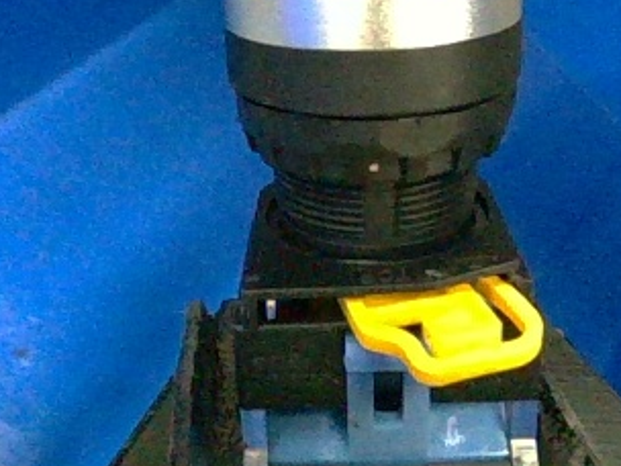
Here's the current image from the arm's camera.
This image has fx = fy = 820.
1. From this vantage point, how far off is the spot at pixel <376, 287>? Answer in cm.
7.9 cm
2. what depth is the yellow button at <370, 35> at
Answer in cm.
6.9 cm
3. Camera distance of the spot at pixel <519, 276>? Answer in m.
0.082 m
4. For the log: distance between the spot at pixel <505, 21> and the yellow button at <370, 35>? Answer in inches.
0.6 in
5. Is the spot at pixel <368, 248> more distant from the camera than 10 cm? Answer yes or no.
no
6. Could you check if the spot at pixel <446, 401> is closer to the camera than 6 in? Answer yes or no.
yes
